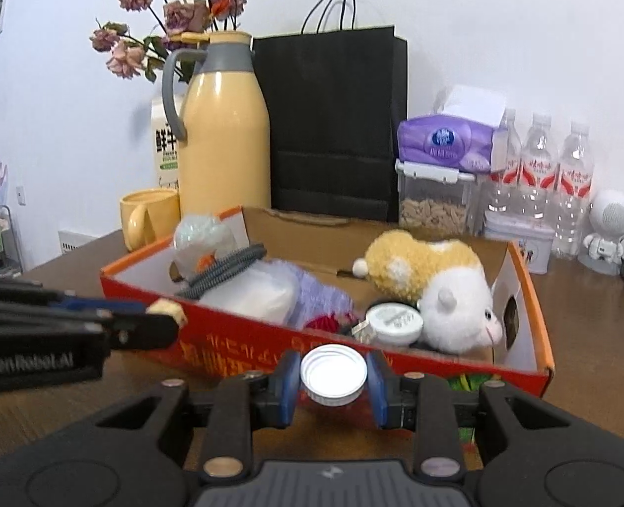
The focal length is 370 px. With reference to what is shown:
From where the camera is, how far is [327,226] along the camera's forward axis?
421mm

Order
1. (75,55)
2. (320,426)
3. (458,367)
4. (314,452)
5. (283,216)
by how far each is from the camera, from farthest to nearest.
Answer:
(75,55) → (283,216) → (320,426) → (314,452) → (458,367)

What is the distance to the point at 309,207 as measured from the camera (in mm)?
590

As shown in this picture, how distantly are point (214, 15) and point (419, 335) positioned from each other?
477 mm

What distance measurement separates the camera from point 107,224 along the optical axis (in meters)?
1.013

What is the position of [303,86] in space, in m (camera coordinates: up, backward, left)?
(0.263, -0.541, 0.017)

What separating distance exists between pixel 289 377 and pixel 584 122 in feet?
2.035

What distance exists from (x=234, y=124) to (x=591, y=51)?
0.581 meters

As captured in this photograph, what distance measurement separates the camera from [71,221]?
3.651 feet

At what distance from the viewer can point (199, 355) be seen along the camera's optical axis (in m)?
0.246

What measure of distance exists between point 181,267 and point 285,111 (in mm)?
350

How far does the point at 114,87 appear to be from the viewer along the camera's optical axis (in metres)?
0.846

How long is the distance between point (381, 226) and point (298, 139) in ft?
0.827

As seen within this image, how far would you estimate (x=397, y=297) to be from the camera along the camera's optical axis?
307mm

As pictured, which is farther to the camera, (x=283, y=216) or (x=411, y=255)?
(x=283, y=216)

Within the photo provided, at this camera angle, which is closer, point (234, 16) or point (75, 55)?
point (234, 16)

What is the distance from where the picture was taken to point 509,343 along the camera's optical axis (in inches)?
9.77

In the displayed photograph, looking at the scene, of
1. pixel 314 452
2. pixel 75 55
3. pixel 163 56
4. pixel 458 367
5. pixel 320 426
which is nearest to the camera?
pixel 458 367

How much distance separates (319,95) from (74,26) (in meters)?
0.999

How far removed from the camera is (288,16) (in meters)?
0.603

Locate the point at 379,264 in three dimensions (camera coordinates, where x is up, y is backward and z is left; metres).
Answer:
(-0.009, -0.299, -0.055)

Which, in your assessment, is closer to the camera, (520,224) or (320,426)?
(320,426)

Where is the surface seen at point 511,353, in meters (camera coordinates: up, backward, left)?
(-0.071, -0.233, -0.144)
